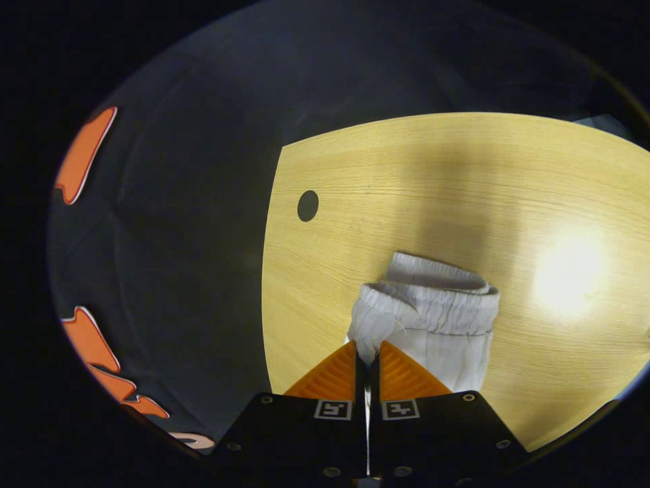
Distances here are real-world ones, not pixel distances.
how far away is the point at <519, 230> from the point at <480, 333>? 10.4 centimetres.
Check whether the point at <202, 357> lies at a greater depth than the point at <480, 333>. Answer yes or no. Yes.
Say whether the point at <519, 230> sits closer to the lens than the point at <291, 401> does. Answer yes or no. No.
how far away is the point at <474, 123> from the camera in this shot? 14.3 centimetres.
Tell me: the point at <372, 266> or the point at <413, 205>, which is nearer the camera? The point at <413, 205>.
